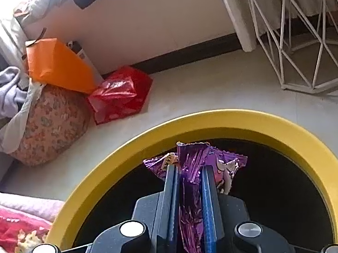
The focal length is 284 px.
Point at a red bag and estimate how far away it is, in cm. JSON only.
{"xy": [123, 91], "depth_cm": 140.9}
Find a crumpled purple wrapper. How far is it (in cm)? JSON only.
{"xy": [192, 166], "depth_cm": 12.5}
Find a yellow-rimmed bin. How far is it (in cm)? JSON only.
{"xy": [321, 157], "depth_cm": 17.5}
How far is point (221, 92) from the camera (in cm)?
119.7
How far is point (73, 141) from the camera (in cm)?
145.9
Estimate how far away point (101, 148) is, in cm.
130.4
